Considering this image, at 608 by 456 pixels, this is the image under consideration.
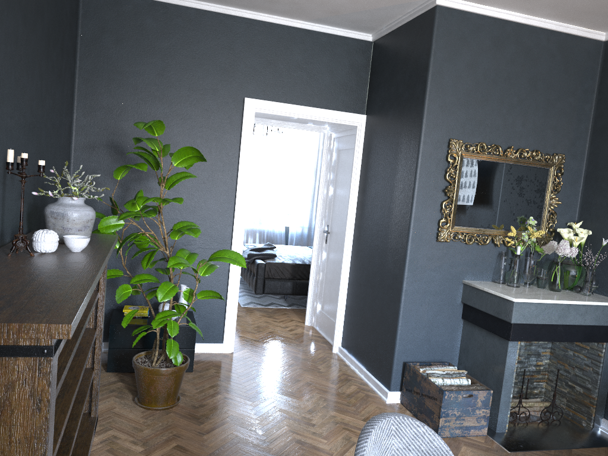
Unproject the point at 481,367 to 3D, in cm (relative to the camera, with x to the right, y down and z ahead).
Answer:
(131, 96, 387)

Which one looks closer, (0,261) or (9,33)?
(0,261)

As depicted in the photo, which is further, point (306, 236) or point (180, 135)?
point (306, 236)

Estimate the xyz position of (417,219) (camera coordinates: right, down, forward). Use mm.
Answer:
(841, -127, 3917)

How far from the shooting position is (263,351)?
4.91m

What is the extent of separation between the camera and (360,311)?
15.4 ft

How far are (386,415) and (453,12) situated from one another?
3.08 metres

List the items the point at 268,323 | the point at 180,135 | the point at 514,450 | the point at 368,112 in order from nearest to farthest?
the point at 514,450, the point at 180,135, the point at 368,112, the point at 268,323

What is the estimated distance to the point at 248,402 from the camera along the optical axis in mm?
3767

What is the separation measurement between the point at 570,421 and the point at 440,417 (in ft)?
4.07

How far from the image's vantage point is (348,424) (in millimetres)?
3567

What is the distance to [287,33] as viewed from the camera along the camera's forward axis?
461cm

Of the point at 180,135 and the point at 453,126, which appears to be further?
the point at 180,135

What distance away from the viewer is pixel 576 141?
422 cm

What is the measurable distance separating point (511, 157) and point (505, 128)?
0.22 meters

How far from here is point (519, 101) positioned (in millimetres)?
4034

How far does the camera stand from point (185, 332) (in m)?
4.15

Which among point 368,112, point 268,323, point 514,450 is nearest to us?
point 514,450

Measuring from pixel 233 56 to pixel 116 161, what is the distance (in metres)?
1.32

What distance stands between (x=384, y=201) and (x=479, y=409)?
5.73 ft

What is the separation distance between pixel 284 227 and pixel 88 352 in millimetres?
6879

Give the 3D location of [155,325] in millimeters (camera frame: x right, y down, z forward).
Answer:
(-958, 577, 3403)

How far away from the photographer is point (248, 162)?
4.64 meters
